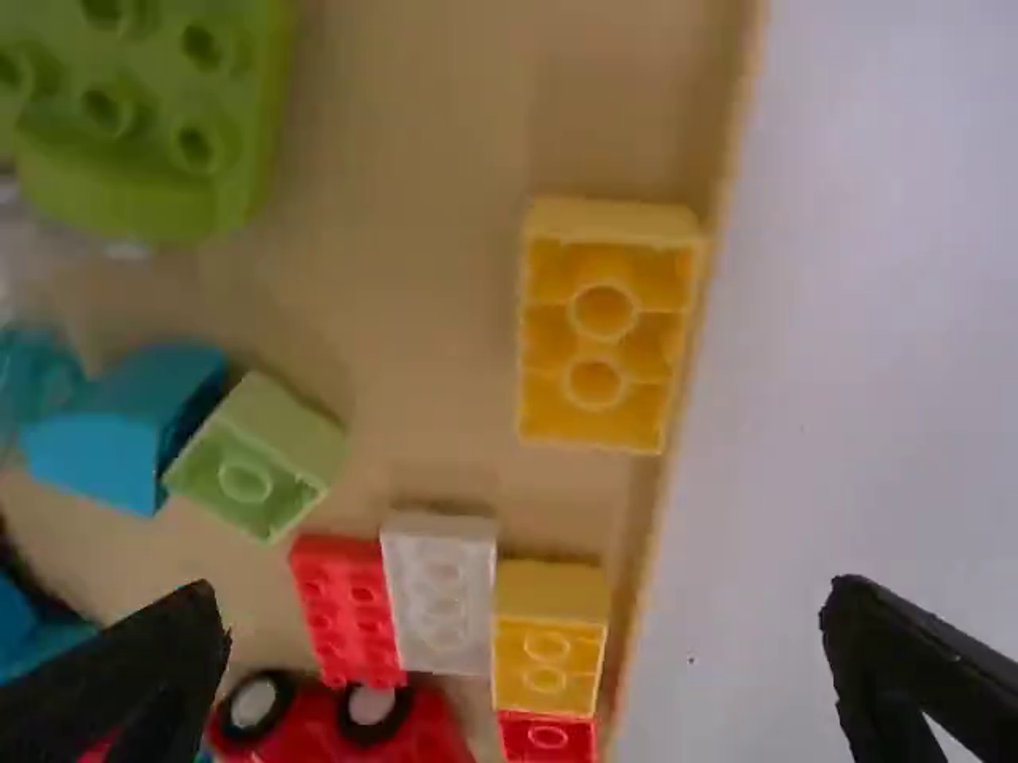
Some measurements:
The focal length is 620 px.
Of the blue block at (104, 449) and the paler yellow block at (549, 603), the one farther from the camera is the paler yellow block.
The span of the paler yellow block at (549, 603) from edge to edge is 3.1 centimetres.
